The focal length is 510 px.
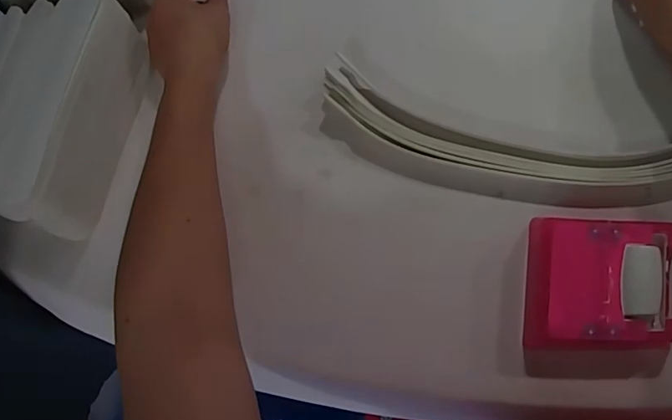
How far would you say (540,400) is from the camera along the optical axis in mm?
350

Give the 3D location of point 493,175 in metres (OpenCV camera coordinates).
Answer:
(0.123, -0.026, 0.385)

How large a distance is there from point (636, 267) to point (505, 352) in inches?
4.60

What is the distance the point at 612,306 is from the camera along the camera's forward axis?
12.30 inches

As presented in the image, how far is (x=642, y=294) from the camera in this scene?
0.31 meters

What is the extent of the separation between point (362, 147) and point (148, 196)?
18.0 centimetres

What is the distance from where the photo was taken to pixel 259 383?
422 mm

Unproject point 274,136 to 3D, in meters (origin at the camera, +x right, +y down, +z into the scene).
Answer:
(-0.056, -0.063, 0.455)

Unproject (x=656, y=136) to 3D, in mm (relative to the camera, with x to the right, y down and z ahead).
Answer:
(259, -56, 356)

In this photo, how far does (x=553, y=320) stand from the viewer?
32.5 centimetres

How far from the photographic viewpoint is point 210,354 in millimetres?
310

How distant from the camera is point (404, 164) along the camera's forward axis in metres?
0.41

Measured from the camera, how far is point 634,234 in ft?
1.05

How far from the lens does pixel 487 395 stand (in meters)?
0.36
